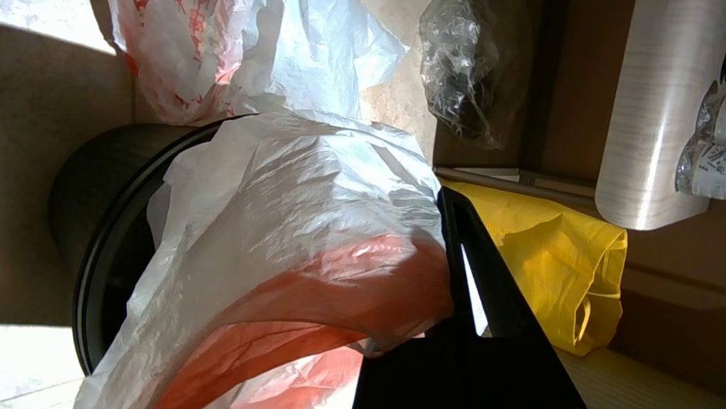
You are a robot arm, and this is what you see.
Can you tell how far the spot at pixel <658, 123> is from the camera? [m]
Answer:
~0.547 meters.
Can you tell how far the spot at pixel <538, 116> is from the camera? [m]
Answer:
~1.005 meters.
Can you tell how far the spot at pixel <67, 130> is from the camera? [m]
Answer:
~0.473 meters.
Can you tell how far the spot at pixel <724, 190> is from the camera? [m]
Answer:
~0.550 meters.
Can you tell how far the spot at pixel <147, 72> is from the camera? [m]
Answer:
~0.470 meters.
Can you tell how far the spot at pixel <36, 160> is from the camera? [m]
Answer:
~0.461 meters.
